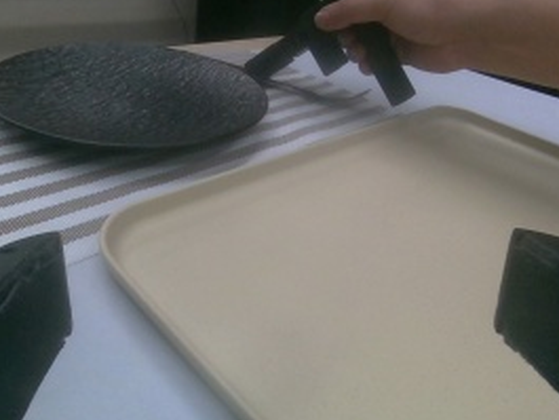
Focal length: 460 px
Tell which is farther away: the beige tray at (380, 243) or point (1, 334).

beige tray at (380, 243)

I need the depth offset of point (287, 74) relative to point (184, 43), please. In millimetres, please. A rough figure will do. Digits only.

-1333

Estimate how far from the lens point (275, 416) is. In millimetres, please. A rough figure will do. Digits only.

160

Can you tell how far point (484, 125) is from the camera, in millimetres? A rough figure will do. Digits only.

439

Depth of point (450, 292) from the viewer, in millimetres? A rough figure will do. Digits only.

237

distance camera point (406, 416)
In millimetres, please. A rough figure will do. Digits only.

171

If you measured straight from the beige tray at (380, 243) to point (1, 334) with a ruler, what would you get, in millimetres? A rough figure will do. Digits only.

221

